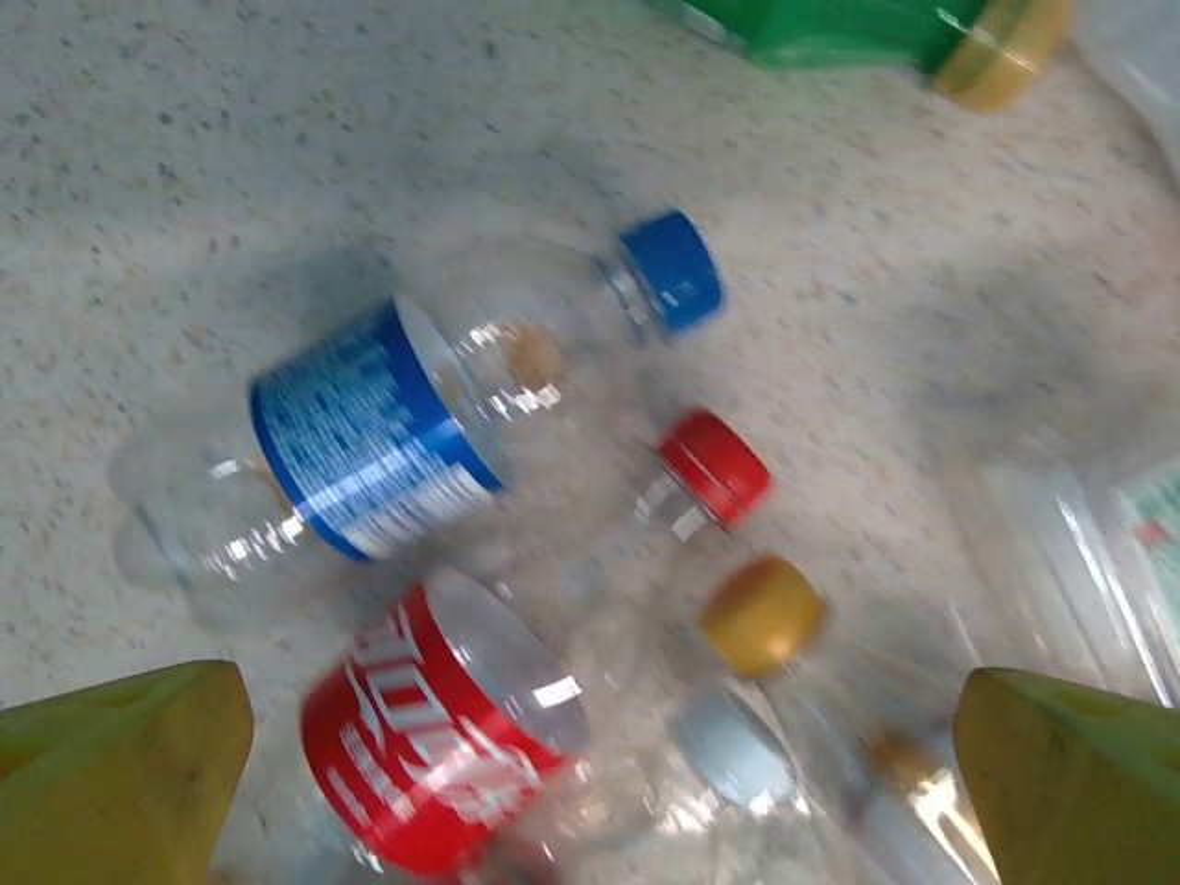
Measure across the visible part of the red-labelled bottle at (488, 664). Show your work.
Physical span: about 5.8 cm
Edges: (416, 587), (576, 758)
Span in pixels = sqrt((576 - 416)^2 + (758 - 587)^2) = 234 px
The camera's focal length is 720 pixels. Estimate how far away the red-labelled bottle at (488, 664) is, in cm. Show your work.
Distance from the camera = focal length * physical span / span in pixels = 720 * 5.8 / 234 = 17.8 cm
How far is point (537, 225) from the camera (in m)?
0.21
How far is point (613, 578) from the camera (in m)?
0.22
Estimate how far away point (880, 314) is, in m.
0.22
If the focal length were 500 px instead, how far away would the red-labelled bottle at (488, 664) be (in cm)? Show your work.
Distance from the camera = focal length * physical span / span in pixels = 500 * 5.8 / 234 = 12.4 cm
